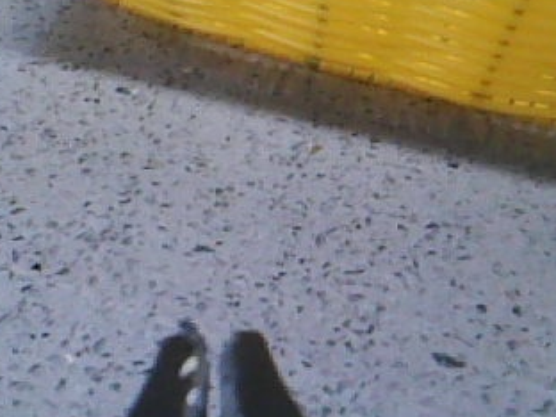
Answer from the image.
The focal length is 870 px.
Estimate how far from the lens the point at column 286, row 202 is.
That's 21 centimeters.
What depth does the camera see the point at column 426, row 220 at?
It's about 21 centimeters away.
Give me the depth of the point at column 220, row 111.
Roughly 23 centimeters.
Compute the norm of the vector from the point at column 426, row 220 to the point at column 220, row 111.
They're about 6 centimeters apart.
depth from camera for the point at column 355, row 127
The point at column 355, row 127 sits about 23 centimeters away.
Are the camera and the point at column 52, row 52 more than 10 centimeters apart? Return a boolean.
True
